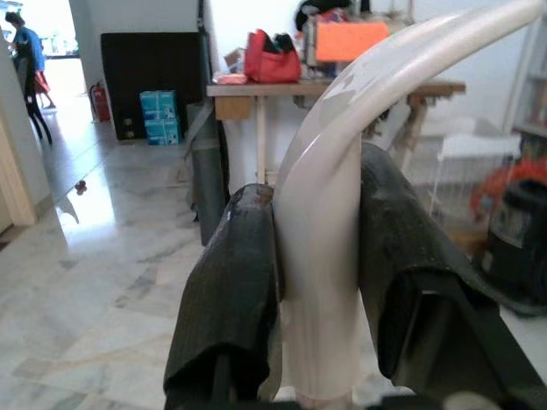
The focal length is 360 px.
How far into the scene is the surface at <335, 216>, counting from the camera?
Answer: Its depth is about 7.1 cm.
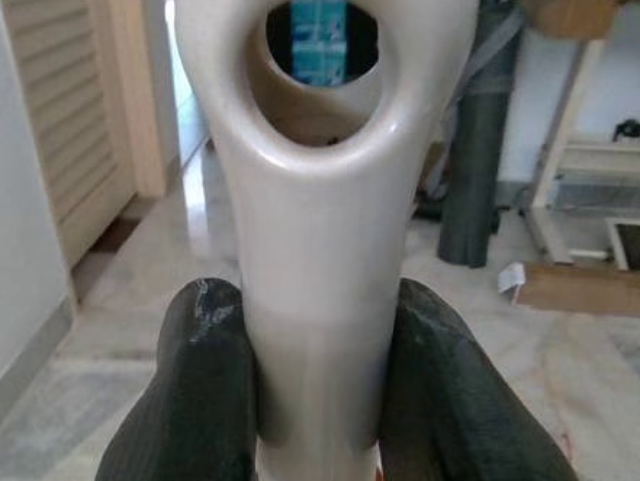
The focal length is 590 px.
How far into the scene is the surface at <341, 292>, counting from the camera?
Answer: Its depth is about 7.0 cm.
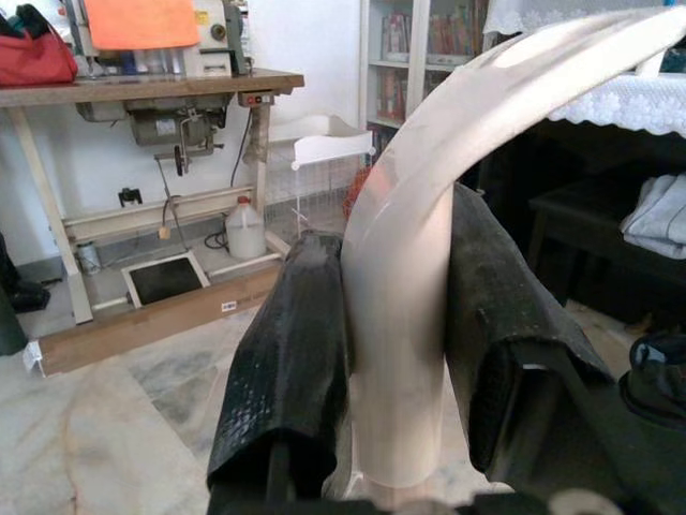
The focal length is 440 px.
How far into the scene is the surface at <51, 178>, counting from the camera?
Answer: Its depth is about 137.4 cm.
